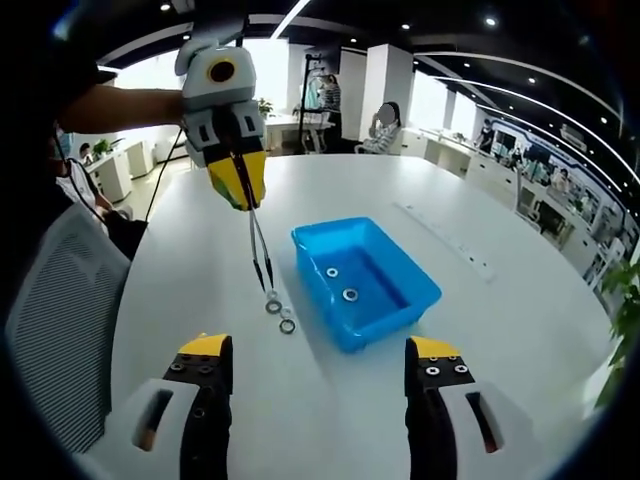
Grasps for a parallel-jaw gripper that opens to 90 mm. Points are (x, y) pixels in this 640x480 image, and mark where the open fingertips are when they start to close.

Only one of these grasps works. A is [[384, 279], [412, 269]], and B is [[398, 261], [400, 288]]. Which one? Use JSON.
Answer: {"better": "A", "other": "slips"}

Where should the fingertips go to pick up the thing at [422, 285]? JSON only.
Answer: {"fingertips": [[303, 307], [337, 289]]}

